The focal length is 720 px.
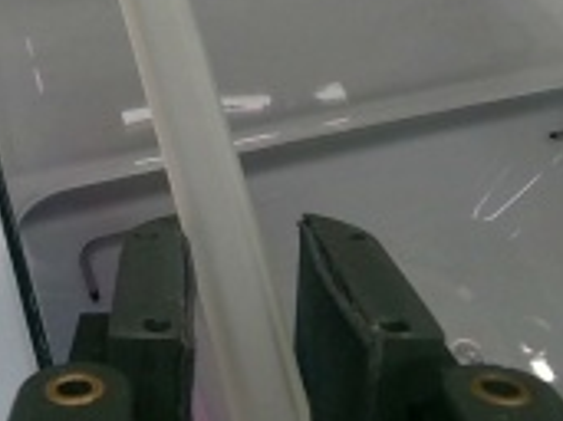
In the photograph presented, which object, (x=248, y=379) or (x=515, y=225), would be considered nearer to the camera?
(x=248, y=379)

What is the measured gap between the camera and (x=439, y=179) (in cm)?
23.9

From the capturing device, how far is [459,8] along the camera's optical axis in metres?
0.222

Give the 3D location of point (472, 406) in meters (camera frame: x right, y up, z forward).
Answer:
(0.018, -0.019, 0.071)

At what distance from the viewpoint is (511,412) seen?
7.1cm

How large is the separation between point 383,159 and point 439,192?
2.0 cm

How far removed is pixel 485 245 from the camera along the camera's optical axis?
0.751 feet

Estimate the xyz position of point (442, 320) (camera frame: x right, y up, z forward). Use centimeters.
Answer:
(4.5, -3.1, 21.1)

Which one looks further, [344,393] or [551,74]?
[551,74]

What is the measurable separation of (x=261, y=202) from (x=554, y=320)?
91 mm

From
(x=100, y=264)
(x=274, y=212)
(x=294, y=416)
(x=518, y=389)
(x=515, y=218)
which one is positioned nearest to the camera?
(x=518, y=389)

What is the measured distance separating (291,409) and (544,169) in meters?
0.179

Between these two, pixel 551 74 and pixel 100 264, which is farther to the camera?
pixel 551 74

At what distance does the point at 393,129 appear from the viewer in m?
0.246

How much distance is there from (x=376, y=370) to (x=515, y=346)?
0.145 m

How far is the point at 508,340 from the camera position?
21.2cm

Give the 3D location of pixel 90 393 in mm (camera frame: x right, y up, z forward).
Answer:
(-19, -18, 67)

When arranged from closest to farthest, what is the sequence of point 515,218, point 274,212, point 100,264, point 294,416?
1. point 294,416
2. point 100,264
3. point 274,212
4. point 515,218

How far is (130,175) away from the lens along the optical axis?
210 millimetres

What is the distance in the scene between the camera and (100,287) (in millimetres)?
190

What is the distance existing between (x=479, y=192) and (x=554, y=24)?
6.0 cm

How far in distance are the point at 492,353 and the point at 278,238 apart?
67mm

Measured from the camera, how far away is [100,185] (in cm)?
20.6
